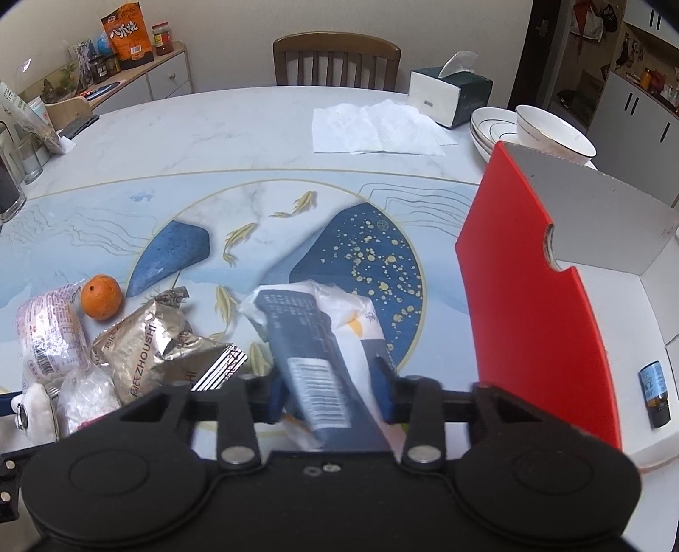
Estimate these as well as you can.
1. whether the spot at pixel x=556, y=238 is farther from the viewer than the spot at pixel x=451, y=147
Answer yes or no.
no
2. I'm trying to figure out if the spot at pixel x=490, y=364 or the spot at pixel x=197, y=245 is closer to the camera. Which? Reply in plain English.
That's the spot at pixel x=490, y=364.
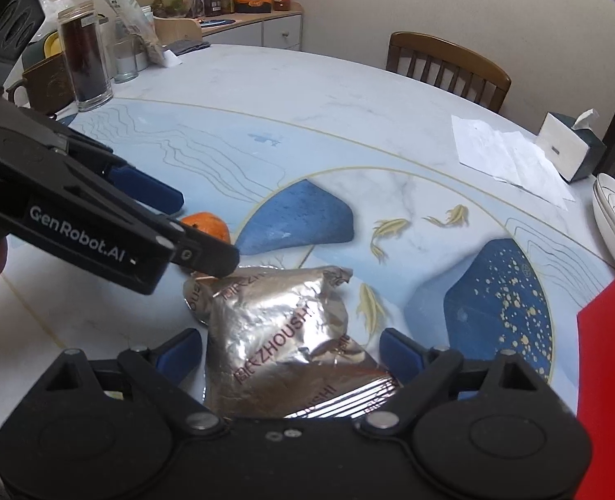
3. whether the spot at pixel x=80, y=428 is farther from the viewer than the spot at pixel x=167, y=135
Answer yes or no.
no
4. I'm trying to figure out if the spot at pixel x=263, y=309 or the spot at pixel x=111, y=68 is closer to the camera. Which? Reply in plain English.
That's the spot at pixel x=263, y=309.
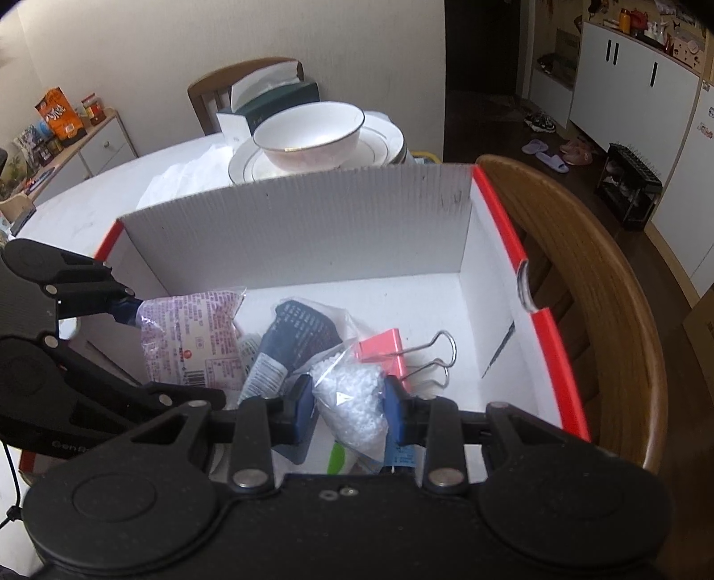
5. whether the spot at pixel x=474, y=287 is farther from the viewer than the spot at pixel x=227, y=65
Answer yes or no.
no
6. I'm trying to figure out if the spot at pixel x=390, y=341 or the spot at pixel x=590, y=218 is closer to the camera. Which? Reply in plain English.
That's the spot at pixel x=390, y=341.
